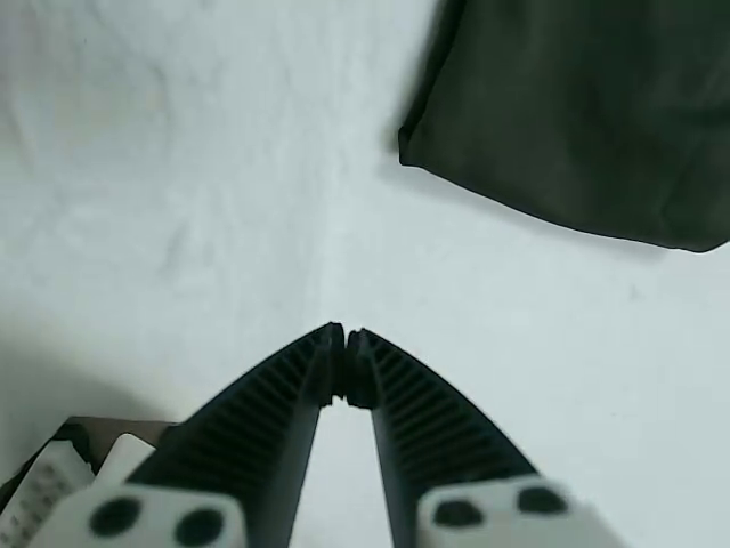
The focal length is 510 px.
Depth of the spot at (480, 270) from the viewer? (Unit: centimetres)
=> Around 26.3 cm.
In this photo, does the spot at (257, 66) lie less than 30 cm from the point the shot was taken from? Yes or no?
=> Yes.
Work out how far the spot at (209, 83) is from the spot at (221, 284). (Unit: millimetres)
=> Around 91 mm.
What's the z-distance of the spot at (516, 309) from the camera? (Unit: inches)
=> Around 10.6 in.
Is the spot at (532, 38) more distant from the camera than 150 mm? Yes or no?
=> Yes.
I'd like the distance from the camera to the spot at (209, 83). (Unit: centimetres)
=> Around 22.6 cm.
